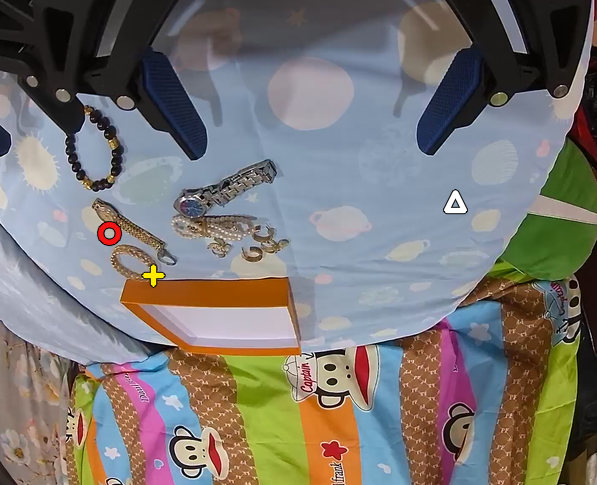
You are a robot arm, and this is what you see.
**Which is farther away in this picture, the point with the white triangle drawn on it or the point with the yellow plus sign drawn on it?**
the point with the yellow plus sign drawn on it

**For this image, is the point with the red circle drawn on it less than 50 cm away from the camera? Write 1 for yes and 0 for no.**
1

